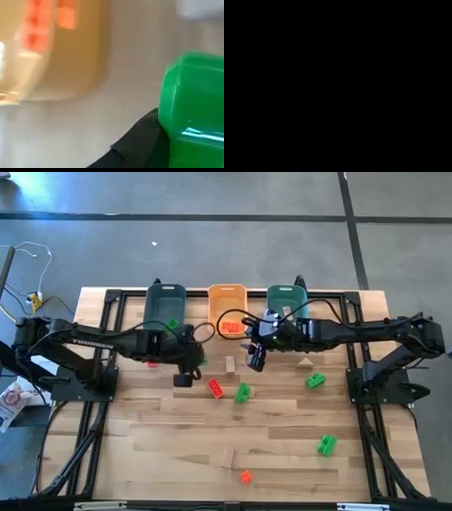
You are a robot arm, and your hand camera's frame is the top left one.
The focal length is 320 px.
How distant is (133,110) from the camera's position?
0.247 metres

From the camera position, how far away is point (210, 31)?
223 mm

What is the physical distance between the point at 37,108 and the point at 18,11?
95 millimetres

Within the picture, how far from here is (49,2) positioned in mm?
199

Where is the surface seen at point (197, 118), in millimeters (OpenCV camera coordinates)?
(22, 9, 81)

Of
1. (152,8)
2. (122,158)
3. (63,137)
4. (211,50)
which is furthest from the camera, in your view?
(63,137)

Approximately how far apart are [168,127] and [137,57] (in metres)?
0.169

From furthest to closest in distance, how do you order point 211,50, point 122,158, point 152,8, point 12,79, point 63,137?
point 12,79 → point 63,137 → point 152,8 → point 211,50 → point 122,158

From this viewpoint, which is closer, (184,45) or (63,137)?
(184,45)

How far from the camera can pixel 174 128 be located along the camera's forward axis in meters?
0.085

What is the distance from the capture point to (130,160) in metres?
0.072

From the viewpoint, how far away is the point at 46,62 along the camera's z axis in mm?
197

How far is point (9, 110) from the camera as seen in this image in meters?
0.311

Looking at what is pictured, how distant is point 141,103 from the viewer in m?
0.244

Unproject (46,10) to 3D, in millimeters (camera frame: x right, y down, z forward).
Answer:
(-36, -43, 198)

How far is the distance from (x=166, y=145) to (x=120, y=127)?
0.161 meters

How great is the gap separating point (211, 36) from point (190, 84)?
0.155 m

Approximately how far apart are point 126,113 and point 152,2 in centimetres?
9.0

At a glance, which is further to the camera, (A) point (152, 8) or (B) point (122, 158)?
(A) point (152, 8)

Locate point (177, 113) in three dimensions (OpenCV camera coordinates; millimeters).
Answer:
(17, 8, 83)

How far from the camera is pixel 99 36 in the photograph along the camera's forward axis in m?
0.258
